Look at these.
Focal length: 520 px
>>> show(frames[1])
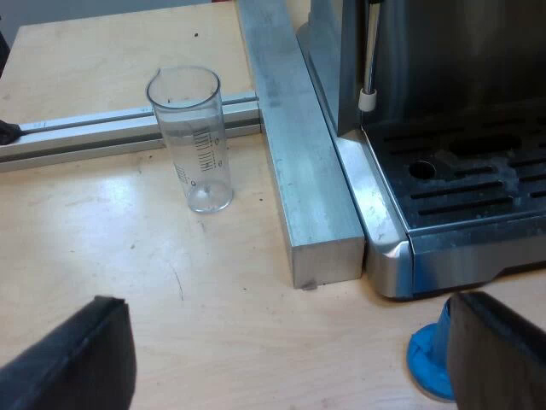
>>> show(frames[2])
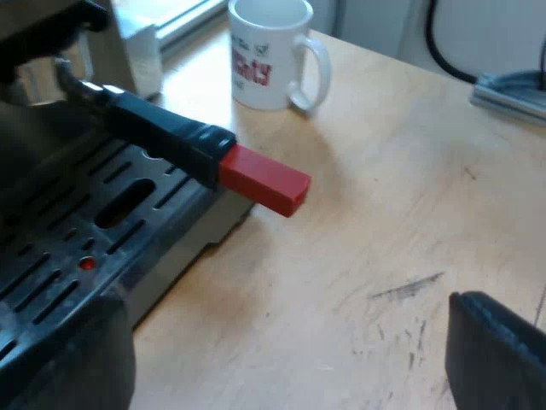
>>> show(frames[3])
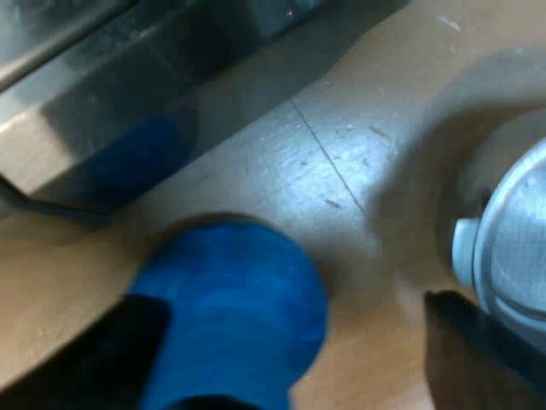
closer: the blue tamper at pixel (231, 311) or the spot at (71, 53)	spot at (71, 53)
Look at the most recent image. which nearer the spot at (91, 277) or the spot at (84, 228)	spot at (84, 228)
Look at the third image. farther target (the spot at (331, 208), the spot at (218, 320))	spot at (331, 208)
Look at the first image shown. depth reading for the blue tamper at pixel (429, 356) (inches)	12.7
